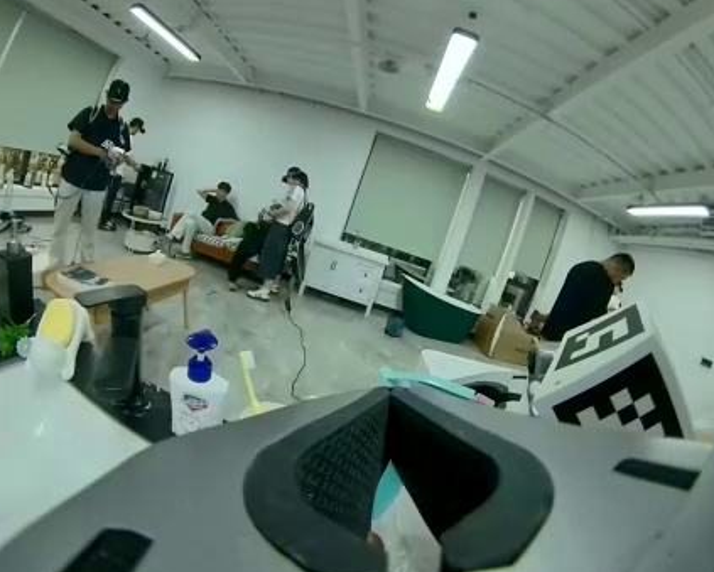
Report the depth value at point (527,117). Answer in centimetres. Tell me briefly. The camera sees point (527,117) at a depth of 201.4 centimetres.
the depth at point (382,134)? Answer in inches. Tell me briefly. The distance between the lens and point (382,134) is 130.9 inches.
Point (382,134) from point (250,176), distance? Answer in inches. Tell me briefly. The Euclidean distance from point (382,134) to point (250,176) measures 80.3 inches.
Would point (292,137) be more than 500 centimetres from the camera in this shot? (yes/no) no
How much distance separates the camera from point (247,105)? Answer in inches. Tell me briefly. The distance between the lens and point (247,105) is 129.5 inches.
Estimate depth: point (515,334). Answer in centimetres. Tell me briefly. Relative to the camera, point (515,334) sits at a depth of 301.6 centimetres.
